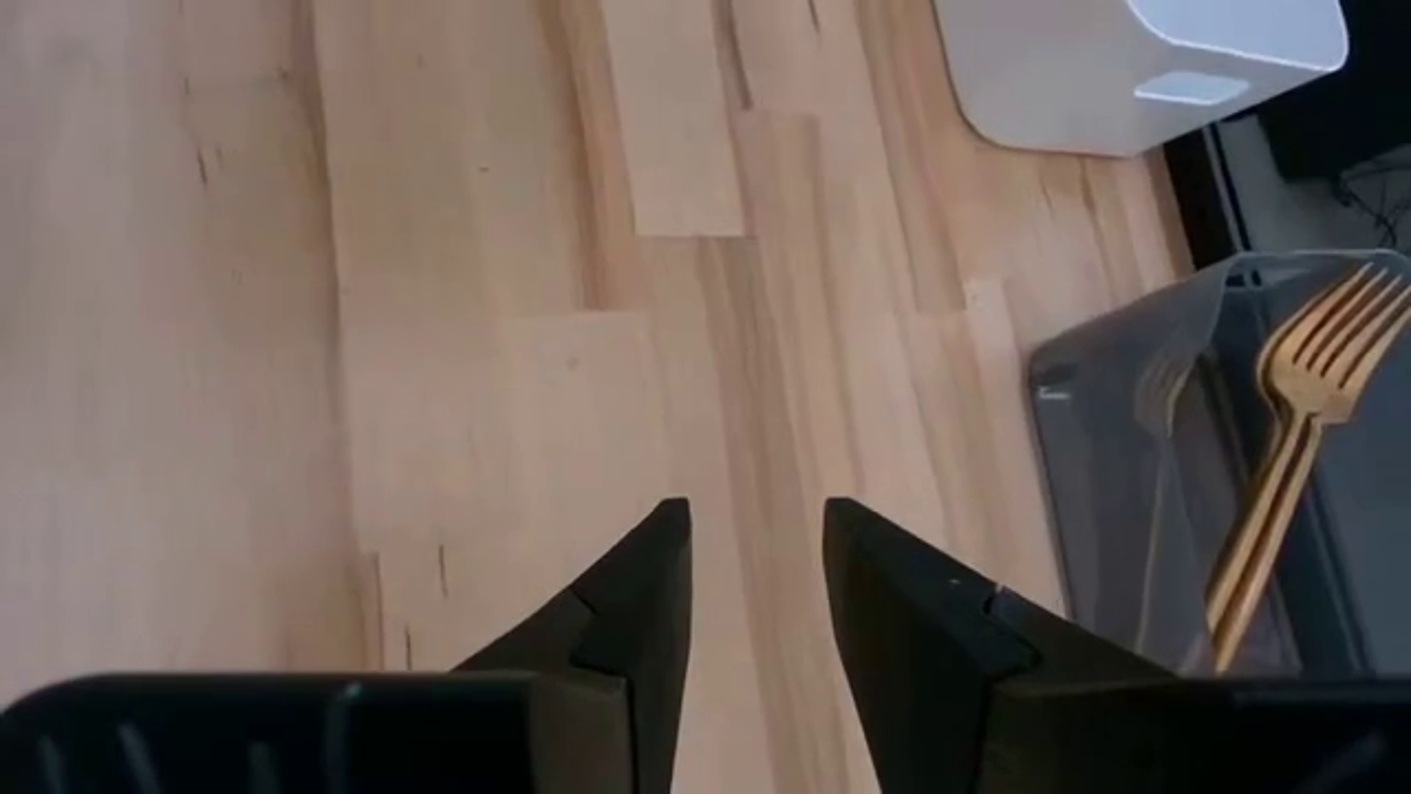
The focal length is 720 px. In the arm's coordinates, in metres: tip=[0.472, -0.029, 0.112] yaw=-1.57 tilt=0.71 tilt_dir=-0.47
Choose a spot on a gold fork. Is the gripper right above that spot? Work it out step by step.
Gold fork: pixel (1330, 351)
Going straight down, the gripper lands at: (594, 555)
Gap right in the picture ≈ 0.280 m
Gap up in the picture ≈ 0.084 m
Picture right, in the arm's axes = (cos(yaw), sin(yaw)) = (cos(-1.57), sin(-1.57)) = (0.001, -1.000)
Picture up, in the arm's axes = (-sin(yaw), cos(yaw)) = (1.000, 0.001)
Move = gap right * picture right + gap up * picture up = 0.280 * (0.001, -1.000) + 0.084 * (1.000, 0.001) = (0.084, -0.280) m
New position = tip + move = (0.472, -0.029) + (0.084, -0.280) = (0.556, -0.309) m
Length of the move = sqrt(0.084^2 + (-0.280)^2) = 0.292 m
Lined up (within 0.02 m)? 0.292 >= 0.02, so no
